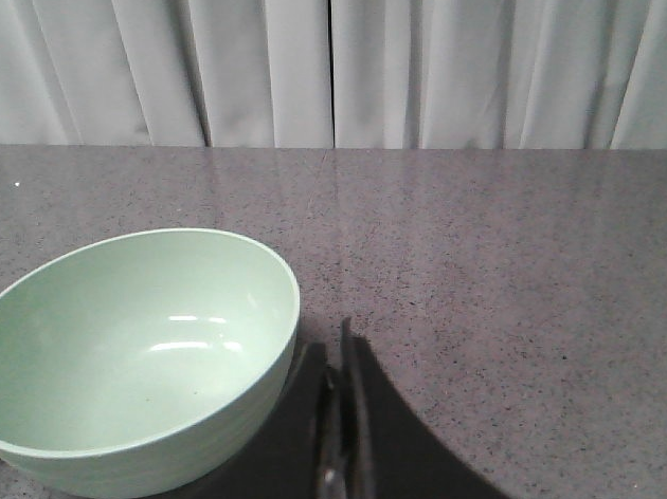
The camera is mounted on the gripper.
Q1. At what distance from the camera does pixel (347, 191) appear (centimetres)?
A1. 65.6 centimeters

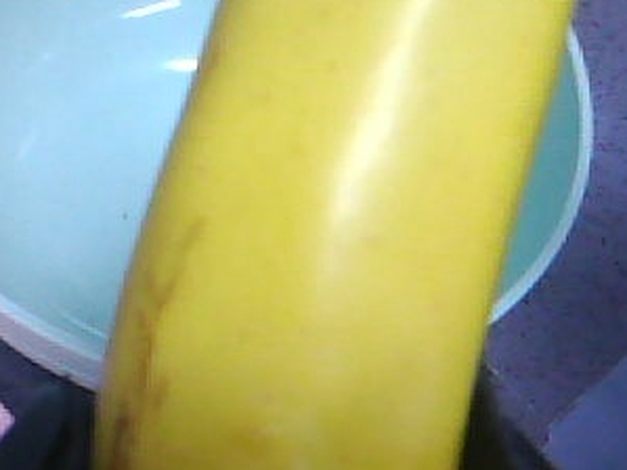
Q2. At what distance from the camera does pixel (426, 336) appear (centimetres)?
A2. 9.9 centimeters

